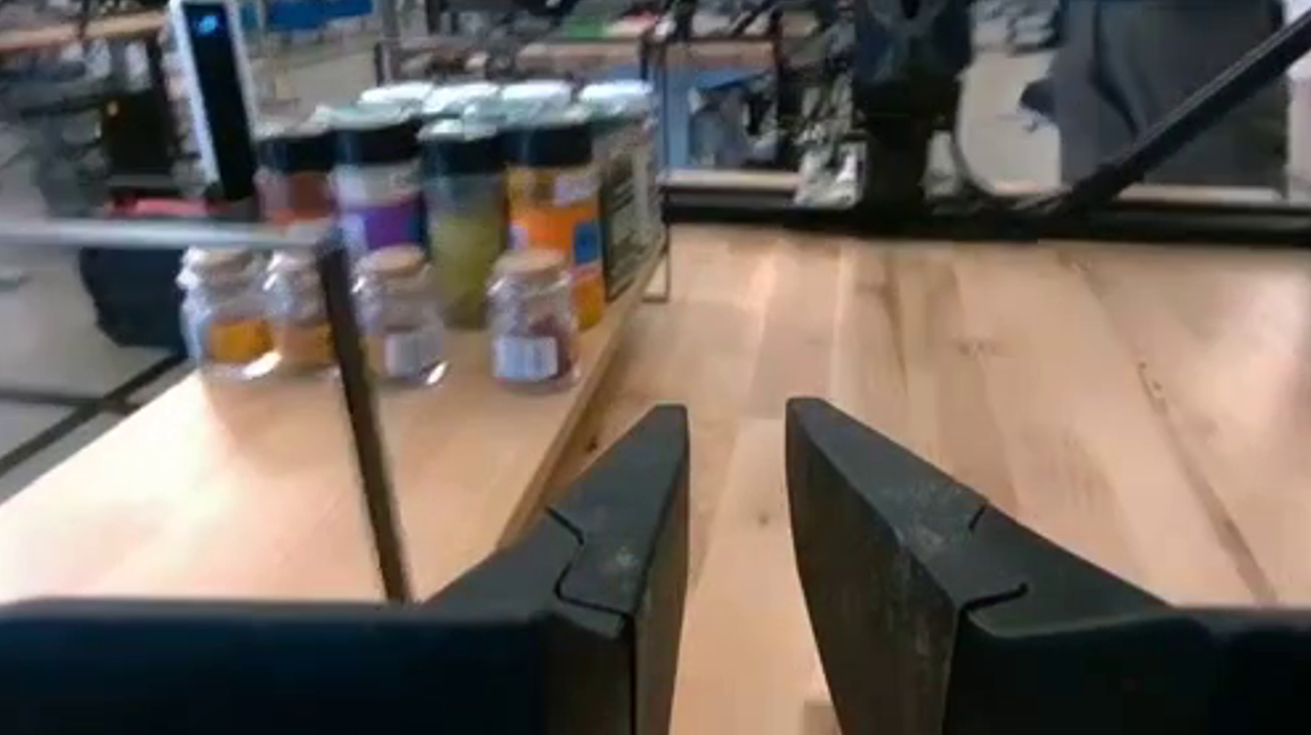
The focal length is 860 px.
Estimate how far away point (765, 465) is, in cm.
41.4
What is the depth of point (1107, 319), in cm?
55.6
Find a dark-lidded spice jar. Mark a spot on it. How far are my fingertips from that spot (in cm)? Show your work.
Where the fingertips would meet: at (741, 438), depth ≈ 11.0 cm
Dark-lidded spice jar: at (463, 179), depth ≈ 43.2 cm
Ahead = object depth - fingertip depth = 43.2 - 11.0 = 32.2 cm
Right of the fingertips ≈ -11.0 cm
Down from the fingertips ≈ -7.4 cm
Total distance = √(ahead² + right² + down²) = √(32.2² + (-11.0)² + (-7.4)²) = 34.8 cm
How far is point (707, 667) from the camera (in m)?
0.299
